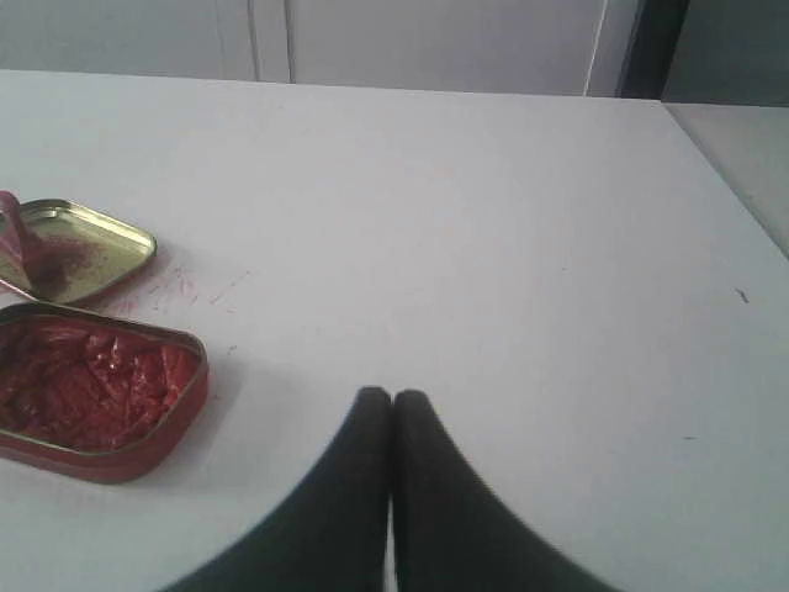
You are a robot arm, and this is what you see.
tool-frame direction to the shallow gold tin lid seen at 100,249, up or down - Down.
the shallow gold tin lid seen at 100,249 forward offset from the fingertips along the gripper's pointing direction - 31.5 cm.
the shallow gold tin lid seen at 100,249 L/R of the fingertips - Left.
